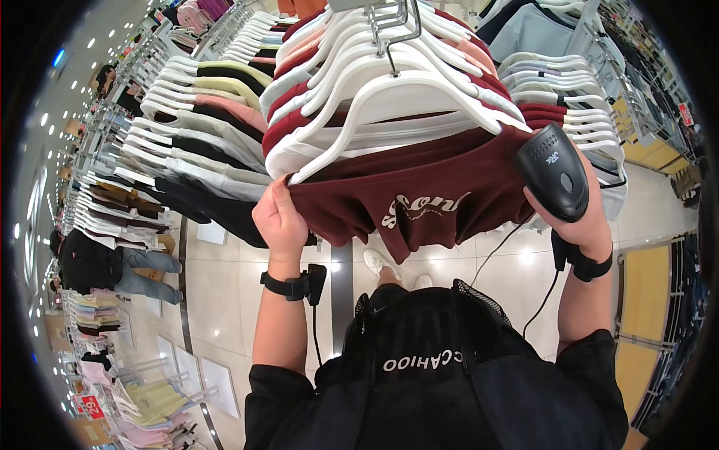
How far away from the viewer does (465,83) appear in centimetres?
19.5

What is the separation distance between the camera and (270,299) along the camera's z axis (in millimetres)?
325

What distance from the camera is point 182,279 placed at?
1.586m

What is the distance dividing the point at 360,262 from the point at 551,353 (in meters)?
1.201

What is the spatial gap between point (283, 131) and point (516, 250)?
150.1cm

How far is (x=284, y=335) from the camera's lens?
12.64 inches

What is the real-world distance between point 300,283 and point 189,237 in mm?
1939

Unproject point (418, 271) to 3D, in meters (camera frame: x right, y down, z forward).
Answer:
(0.313, 0.232, 1.307)

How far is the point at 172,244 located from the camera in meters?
1.614

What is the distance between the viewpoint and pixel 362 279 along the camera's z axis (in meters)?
1.384

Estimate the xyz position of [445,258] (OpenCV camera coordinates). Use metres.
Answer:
(0.487, 0.166, 1.334)

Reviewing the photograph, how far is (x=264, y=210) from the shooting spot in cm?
28.1

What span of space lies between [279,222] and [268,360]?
0.723 ft

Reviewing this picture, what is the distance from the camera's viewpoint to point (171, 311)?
153.5 centimetres

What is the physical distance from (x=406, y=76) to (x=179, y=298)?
222.6 centimetres

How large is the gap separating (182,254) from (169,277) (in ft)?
1.027

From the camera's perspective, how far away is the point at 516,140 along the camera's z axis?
17.1 cm

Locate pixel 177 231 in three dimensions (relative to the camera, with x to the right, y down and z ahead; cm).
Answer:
(-179.1, 0.5, 166.0)
